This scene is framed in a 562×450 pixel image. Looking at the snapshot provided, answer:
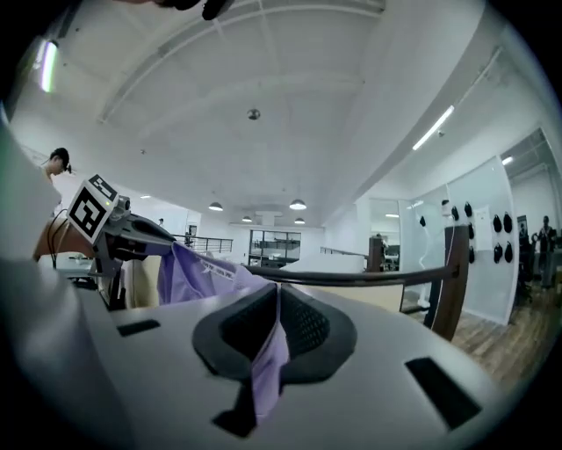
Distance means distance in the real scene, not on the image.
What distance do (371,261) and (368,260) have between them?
0.12m

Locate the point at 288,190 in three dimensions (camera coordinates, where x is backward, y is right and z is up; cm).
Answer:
(-495.2, 29.8, 108.5)

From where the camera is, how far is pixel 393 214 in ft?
9.44

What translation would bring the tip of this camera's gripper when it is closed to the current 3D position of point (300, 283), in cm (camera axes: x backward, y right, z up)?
(-43.0, 9.4, -22.8)

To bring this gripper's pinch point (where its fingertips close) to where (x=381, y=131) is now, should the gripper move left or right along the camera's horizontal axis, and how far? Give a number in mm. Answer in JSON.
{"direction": "right", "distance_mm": 1284}

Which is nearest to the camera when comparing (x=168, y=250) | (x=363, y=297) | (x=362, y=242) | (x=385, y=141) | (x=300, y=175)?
(x=168, y=250)

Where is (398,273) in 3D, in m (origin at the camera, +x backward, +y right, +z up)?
(-0.507, 0.592, -0.277)

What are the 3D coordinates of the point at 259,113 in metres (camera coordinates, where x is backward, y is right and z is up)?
(-1.618, -0.307, 1.528)

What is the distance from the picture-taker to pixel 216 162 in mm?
3686

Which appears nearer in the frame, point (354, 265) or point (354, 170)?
point (354, 265)

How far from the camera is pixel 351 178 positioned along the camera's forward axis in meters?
2.53

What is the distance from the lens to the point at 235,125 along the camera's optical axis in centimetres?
246.6

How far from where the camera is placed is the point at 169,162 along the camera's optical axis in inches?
125.28

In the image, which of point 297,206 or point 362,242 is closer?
point 362,242

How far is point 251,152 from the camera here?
3353mm

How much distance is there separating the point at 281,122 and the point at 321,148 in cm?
121.1

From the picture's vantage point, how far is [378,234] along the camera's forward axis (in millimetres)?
2910

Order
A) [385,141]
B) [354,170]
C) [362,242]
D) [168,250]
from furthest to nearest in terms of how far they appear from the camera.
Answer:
[362,242], [354,170], [385,141], [168,250]

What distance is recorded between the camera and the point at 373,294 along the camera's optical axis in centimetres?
46.4

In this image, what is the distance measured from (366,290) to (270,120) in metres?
3.10

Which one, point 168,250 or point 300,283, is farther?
point 300,283

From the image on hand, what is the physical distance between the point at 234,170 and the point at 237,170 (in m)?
0.09

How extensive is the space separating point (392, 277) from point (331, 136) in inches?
123.83

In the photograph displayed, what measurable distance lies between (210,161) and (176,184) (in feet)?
5.41

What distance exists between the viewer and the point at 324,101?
73.69 inches

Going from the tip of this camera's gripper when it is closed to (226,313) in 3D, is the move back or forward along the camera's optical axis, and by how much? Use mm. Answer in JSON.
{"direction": "back", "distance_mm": 45}

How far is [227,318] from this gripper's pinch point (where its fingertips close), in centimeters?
5.2
